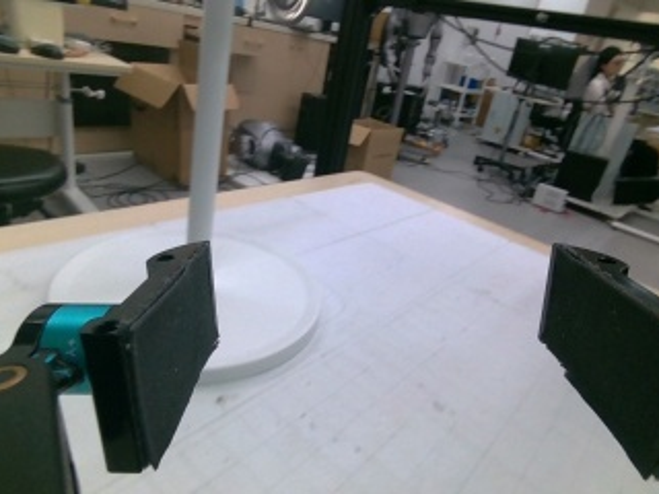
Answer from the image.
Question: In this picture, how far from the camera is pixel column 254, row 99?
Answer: 311.2 centimetres

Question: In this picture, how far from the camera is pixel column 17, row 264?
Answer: 36.8 centimetres

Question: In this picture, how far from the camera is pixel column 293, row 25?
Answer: 313.2 centimetres

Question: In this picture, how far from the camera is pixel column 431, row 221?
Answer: 64.2 centimetres

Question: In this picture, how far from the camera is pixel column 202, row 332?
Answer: 9.3 centimetres

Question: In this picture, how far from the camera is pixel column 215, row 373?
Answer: 28.7 centimetres

